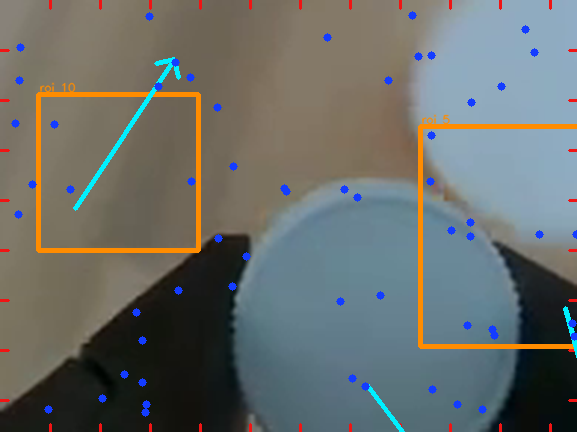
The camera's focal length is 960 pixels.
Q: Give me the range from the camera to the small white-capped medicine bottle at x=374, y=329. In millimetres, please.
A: 89
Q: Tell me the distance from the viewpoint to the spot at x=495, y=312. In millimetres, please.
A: 89
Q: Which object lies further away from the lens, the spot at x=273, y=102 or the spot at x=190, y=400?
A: spot at x=273, y=102
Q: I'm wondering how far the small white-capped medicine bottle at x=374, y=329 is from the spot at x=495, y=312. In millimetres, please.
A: 11
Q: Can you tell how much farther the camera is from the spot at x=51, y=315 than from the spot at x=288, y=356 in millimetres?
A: 132
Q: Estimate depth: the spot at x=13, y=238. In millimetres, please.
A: 222
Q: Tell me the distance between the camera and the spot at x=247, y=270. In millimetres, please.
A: 90
